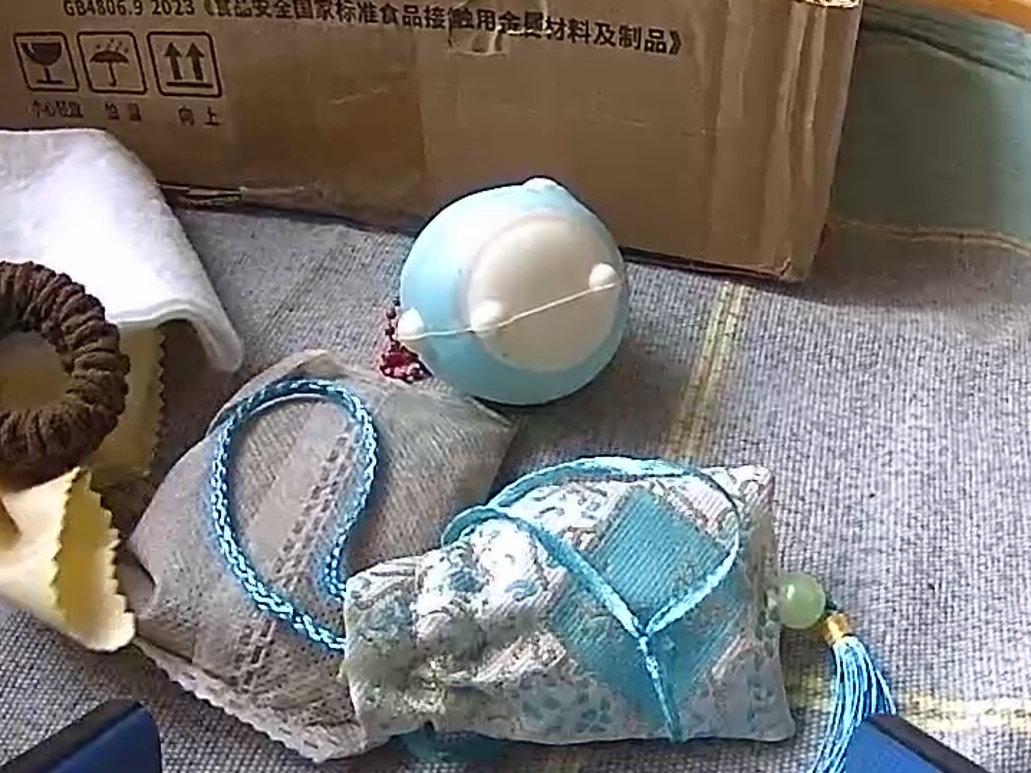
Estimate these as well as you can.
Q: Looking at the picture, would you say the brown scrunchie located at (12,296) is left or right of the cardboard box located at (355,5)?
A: left
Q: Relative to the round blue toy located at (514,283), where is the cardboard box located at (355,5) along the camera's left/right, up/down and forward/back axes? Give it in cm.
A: left by 3.7 cm, up by 7.3 cm, forward by 3.0 cm
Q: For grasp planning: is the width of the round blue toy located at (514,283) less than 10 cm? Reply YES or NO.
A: YES
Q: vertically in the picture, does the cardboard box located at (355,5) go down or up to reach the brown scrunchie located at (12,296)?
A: down
